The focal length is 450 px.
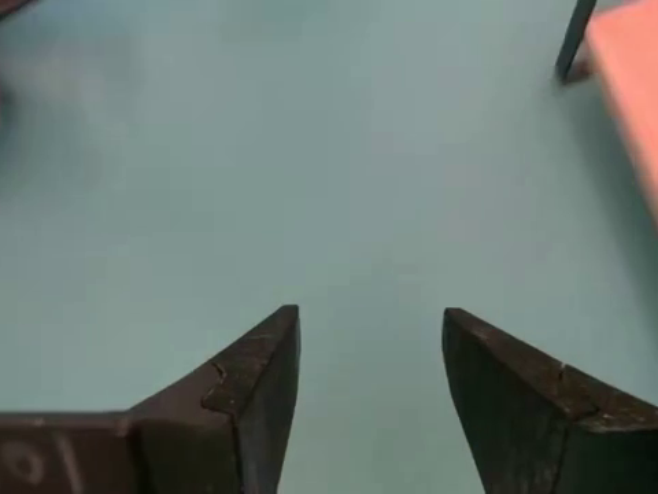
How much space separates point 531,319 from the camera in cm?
21.6

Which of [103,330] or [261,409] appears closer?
[261,409]

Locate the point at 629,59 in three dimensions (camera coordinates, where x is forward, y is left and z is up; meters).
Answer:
(0.191, -0.131, 0.082)

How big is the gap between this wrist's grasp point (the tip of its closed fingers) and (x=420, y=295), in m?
0.128

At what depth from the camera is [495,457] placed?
7.8 cm

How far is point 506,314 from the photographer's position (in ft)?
0.722

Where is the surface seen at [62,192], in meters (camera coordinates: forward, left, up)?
(0.318, 0.193, 0.039)

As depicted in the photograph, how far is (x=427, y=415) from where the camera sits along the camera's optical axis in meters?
0.222

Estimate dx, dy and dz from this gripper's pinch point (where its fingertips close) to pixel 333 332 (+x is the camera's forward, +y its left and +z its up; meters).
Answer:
(0.130, 0.009, -0.028)

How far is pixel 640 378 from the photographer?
20.0 centimetres

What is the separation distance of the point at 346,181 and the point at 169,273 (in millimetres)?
126

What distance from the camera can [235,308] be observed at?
259mm

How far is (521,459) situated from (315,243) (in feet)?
0.614

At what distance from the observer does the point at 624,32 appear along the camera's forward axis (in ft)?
0.630

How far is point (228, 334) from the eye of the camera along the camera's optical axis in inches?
10.16

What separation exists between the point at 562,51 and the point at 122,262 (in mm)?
287

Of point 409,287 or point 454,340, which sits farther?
point 409,287

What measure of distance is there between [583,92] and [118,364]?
31.2 cm

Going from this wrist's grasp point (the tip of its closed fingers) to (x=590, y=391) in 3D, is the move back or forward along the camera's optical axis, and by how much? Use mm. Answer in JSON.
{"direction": "back", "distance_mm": 46}

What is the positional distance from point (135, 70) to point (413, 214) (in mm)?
226

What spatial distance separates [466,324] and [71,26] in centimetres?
38.4

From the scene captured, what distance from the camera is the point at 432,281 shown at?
0.232m

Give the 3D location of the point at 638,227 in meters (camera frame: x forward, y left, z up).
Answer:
(0.211, -0.149, 0.010)

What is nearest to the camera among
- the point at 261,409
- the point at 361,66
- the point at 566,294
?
the point at 261,409

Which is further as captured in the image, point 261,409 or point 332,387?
point 332,387

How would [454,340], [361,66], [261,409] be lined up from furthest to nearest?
1. [361,66]
2. [454,340]
3. [261,409]

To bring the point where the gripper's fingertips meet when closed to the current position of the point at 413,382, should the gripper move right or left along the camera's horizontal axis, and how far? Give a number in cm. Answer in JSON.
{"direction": "right", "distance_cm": 3.2}
